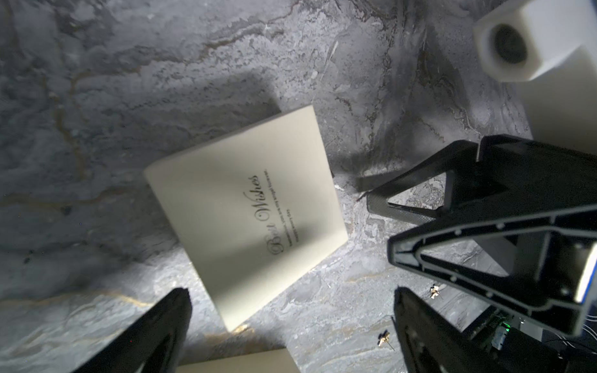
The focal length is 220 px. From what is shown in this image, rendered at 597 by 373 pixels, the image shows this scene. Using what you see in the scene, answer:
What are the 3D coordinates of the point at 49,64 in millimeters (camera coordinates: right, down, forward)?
(-102, -47, 84)

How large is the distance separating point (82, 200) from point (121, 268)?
36 mm

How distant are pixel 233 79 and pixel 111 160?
0.07 meters

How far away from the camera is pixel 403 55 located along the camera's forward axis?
0.18m

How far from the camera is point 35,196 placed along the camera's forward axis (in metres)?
0.09

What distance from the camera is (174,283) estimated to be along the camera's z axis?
0.12 metres

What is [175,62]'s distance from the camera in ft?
0.34

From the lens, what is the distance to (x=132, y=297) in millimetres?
112

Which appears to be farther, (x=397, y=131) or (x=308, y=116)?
(x=397, y=131)

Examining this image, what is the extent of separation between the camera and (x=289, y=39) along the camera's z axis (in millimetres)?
133

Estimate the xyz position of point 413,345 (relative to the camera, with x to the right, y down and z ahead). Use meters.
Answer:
(0.045, 0.058, 0.087)

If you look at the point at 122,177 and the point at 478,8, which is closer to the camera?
the point at 122,177

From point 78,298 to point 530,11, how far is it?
0.768 ft

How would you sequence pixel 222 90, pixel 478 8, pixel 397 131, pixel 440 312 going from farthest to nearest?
pixel 440 312
pixel 478 8
pixel 397 131
pixel 222 90

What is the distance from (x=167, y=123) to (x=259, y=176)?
0.06 meters

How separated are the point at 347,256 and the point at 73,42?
20.3 cm

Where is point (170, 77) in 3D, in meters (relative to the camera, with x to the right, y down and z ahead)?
(-0.064, -0.051, 0.105)

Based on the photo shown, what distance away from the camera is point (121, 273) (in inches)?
4.24

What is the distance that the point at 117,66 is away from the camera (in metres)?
0.09

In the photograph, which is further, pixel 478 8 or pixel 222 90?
pixel 478 8

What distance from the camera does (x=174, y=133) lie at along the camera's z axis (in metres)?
0.11

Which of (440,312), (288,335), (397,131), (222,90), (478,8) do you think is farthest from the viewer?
(440,312)

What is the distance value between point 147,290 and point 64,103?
0.09m
